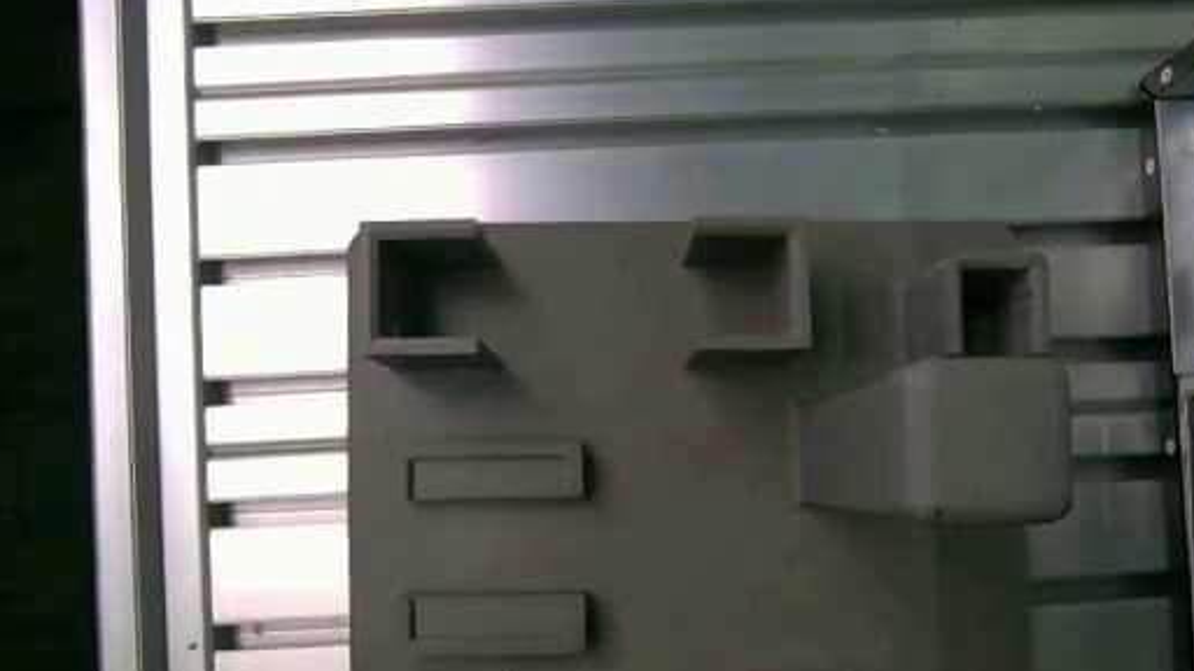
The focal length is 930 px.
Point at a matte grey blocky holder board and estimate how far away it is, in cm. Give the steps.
Pixel: (707, 478)
Edges: (351, 550), (1025, 548)
Apparent span = √((1025 − 351)² + (550 − 548)²) = 674 px
Real span ≈ 21.7 cm
Distance = focal length × real span ÷ apparent span = 930 × 21.7 ÷ 674 = 29.9 cm
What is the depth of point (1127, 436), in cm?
30.6
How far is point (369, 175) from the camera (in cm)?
30.2
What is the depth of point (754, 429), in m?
0.296
